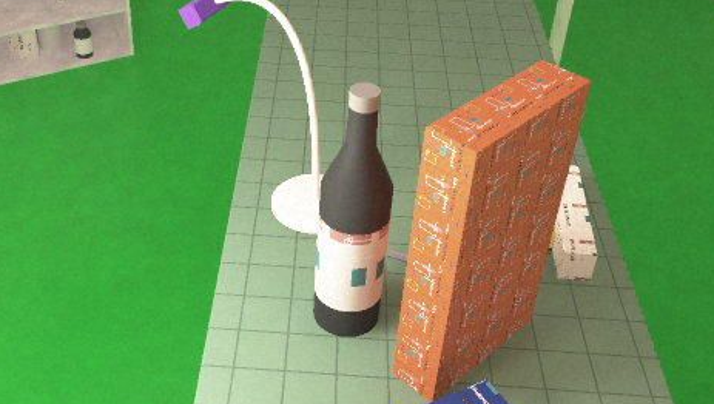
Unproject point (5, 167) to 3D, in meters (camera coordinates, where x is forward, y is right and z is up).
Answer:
(2.261, -0.898, 0.088)

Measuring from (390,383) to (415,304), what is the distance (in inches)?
4.62

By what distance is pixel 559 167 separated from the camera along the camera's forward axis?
924 mm

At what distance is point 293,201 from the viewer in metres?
1.19

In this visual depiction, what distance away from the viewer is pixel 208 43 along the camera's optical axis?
9.316ft

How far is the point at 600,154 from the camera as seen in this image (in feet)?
8.16

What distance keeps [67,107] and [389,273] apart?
165.8 centimetres

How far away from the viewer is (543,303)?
1.10 meters

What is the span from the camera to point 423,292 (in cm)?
90.1

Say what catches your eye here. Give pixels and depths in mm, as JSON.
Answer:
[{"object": "box", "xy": [574, 233], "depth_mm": 1142}, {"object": "bottle", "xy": [353, 224], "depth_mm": 934}]

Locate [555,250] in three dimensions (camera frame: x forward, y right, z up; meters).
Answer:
(1.159, 0.246, -0.060)

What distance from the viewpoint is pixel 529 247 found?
38.11 inches

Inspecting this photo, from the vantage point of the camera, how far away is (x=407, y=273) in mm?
905
